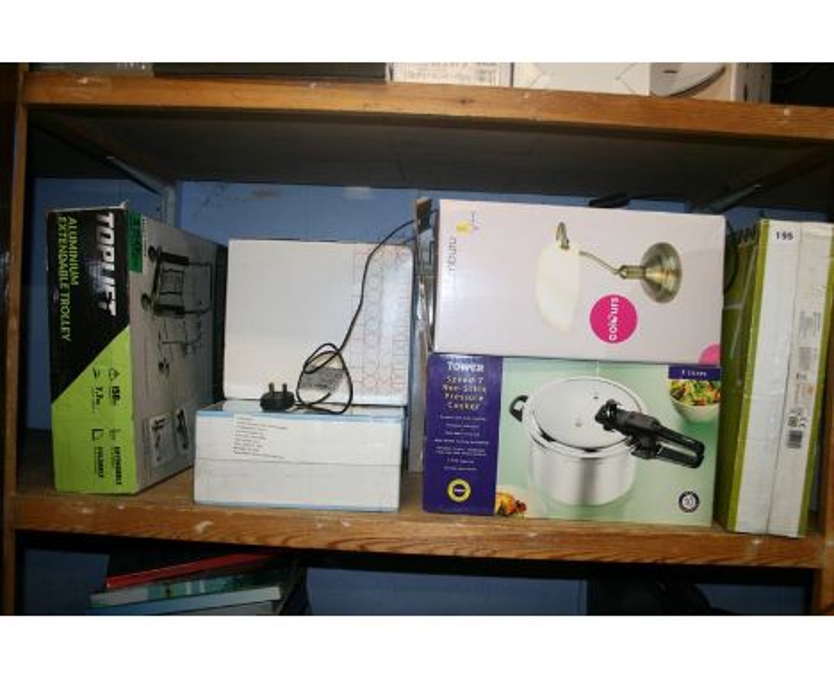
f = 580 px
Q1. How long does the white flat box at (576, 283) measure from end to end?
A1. 41.7 cm

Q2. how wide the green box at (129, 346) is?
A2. 25.6 cm

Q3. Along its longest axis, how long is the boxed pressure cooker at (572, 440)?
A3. 43.0 cm

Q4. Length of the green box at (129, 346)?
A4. 42.4 cm

